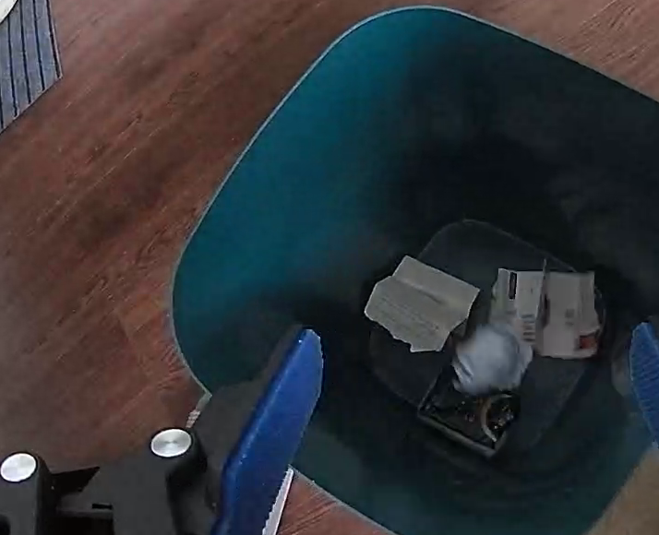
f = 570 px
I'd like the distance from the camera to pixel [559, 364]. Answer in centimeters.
44.7
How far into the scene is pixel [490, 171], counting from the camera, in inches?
16.0
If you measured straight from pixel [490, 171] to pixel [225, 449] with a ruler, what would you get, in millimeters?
363
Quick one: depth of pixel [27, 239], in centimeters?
71.9
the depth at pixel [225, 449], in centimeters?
8.3
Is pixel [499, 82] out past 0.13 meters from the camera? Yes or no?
yes
